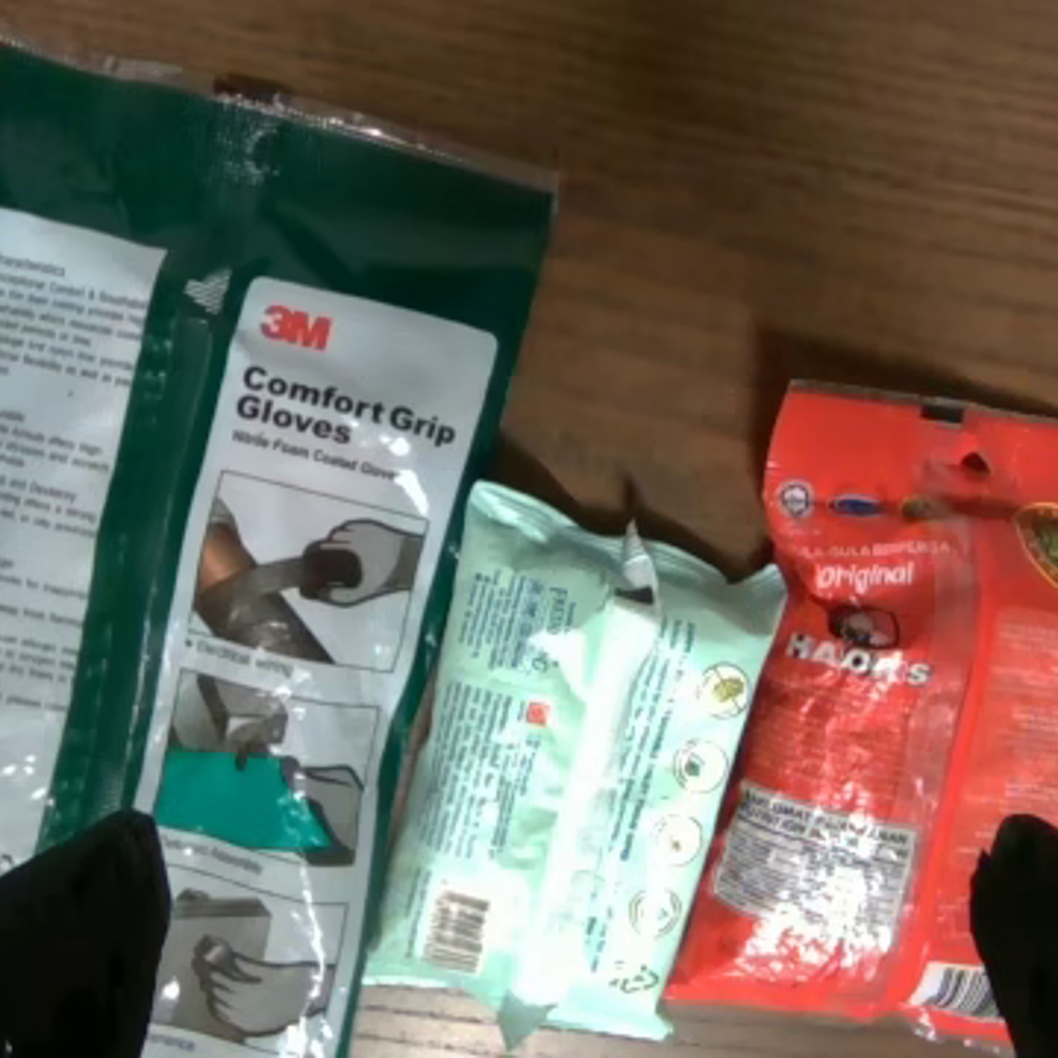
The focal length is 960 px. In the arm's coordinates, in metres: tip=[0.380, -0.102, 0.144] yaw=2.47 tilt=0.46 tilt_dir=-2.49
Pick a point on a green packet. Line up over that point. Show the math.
Green packet: at (606, 642)
Where the gripper would land: (493, 667)
Error right in the picture ≈ 0.027 m
Error up in the picture ≈ 0.006 m
Picture right, in the arm's axes = (cos(yaw), sin(yaw)) = (cos(2.47), sin(2.47)) = (-0.783, 0.622)
Picture up, in the arm's axes = (-sin(yaw), cos(yaw)) = (-0.622, -0.783)
Move = error right * picture right + error up * picture up = 0.027 * (-0.783, 0.622) + 0.006 * (-0.622, -0.783) = (-0.025, 0.012) m
Target = tip + move = (0.380, -0.102) + (-0.025, 0.012) = (0.355, -0.090) m
Length of the move = sqrt((-0.025)^2 + 0.012^2) = 0.028 m
Lined up to begin with (within 0.02 m)? 0.028 >= 0.02, so no
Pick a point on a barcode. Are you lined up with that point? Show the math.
Barcode: at (456, 924)
Where the gripper would land: (493, 667)
Error right in the picture ≈ -0.008 m
Error up in the picture ≈ -0.062 m
Picture right, in the arm's axes = (cos(yaw), sin(yaw)) = (cos(2.47), sin(2.47)) = (-0.783, 0.622)
Picture up, in the arm's axes = (-sin(yaw), cos(yaw)) = (-0.622, -0.783)
Move = error right * picture right + error up * picture up = -0.008 * (-0.783, 0.622) + (-0.062) * (-0.622, -0.783) = (0.045, 0.044) m
Target = tip + move = (0.380, -0.102) + (0.045, 0.044) = (0.425, -0.058) m
Length of the move = sqrt(0.045^2 + 0.044^2) = 0.063 m
Lined up (within 0.02 m)? 0.063 >= 0.02, so no
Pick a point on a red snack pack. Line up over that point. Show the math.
Red snack pack: at (965, 518)
Where the gripper would land: (493, 667)
Error right in the picture ≈ 0.114 m
Error up in the picture ≈ 0.036 m
Picture right, in the arm's axes = (cos(yaw), sin(yaw)) = (cos(2.47), sin(2.47)) = (-0.783, 0.622)
Picture up, in the arm's axes = (-sin(yaw), cos(yaw)) = (-0.622, -0.783)
Move = error right * picture right + error up * picture up = 0.114 * (-0.783, 0.622) + 0.036 * (-0.622, -0.783) = (-0.112, 0.043) m
Target = tip + move = (0.380, -0.102) + (-0.112, 0.043) = (0.268, -0.059) m
Length of the move = sqrt((-0.112)^2 + 0.043^2) = 0.120 m
Lined up to begin with (within 0.02 m)? 0.120 >= 0.02, so no
